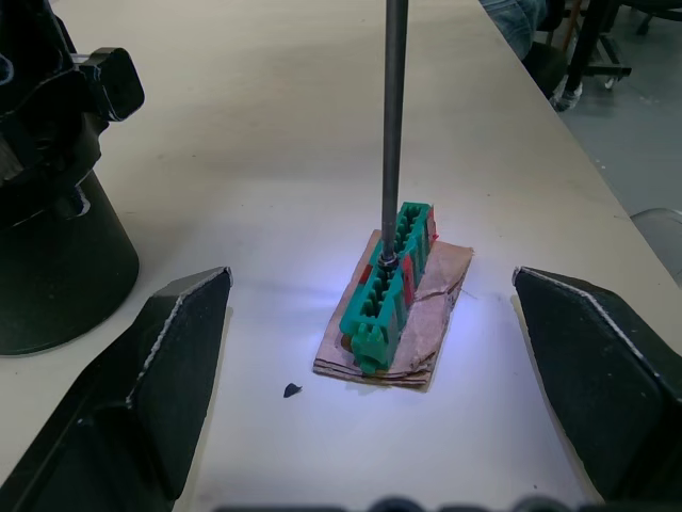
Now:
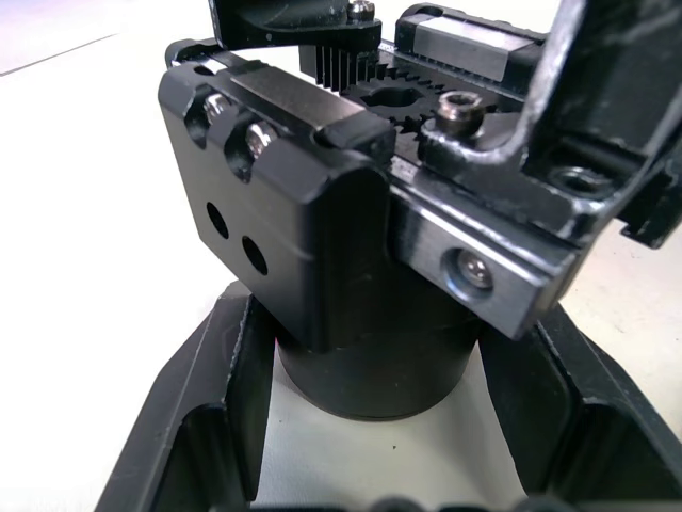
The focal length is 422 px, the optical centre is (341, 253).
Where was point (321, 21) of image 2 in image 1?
out of view
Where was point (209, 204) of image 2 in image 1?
out of view
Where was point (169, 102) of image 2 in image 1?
out of view
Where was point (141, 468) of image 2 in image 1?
on the gripper
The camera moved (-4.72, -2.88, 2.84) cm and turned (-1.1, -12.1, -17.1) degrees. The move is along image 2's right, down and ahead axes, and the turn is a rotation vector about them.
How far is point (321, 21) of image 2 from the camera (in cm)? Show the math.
Match in image 1: out of view, so can't triangulate
Depth ≈ 7.4 cm
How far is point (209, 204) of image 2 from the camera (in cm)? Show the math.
Match in image 1: out of view, so can't triangulate
Depth ≈ 7.0 cm
